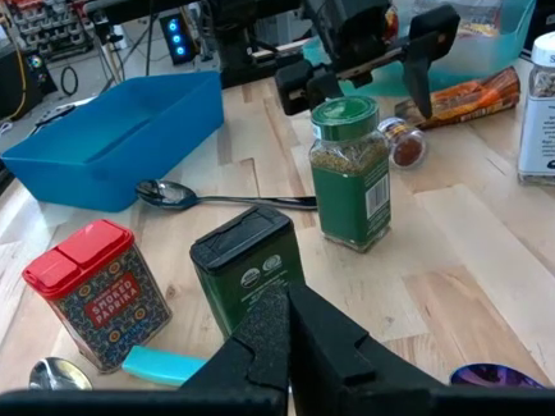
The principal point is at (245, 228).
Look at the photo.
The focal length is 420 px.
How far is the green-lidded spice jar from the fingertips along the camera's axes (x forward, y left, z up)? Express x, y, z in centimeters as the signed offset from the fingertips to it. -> (16.5, -6.1, 5.5)
